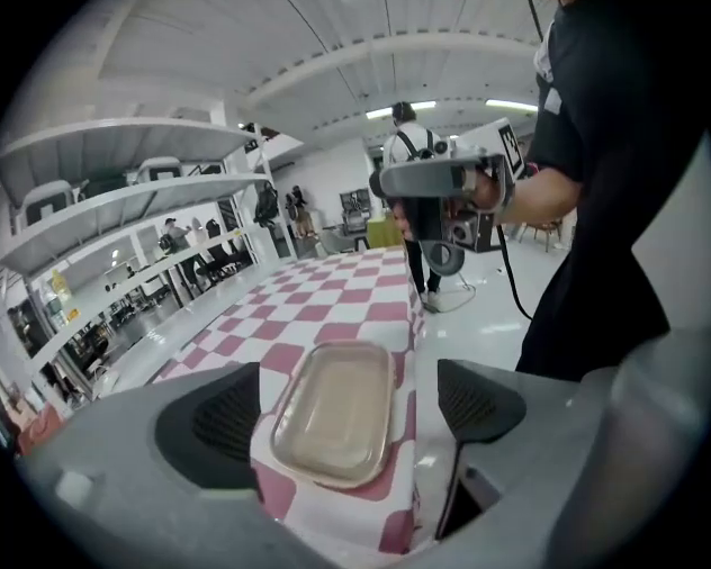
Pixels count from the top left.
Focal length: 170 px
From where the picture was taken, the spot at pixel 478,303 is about 139.9 cm away.
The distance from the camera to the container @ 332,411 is 18.5 cm.
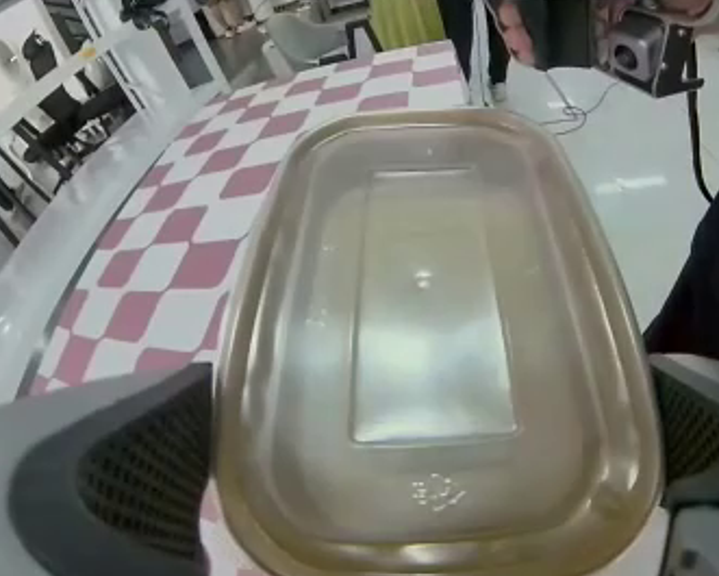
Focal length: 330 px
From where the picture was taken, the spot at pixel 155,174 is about 60.8 cm away.
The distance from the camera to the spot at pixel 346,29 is 132.1 cm.
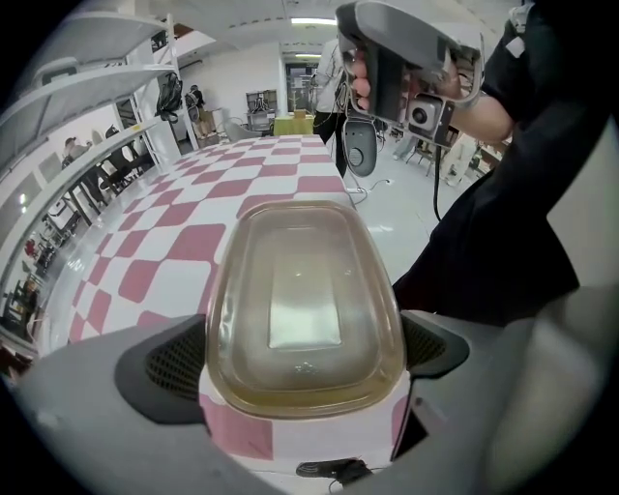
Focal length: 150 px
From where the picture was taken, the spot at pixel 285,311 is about 10.1 cm away.
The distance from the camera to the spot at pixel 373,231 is 132.9 cm.
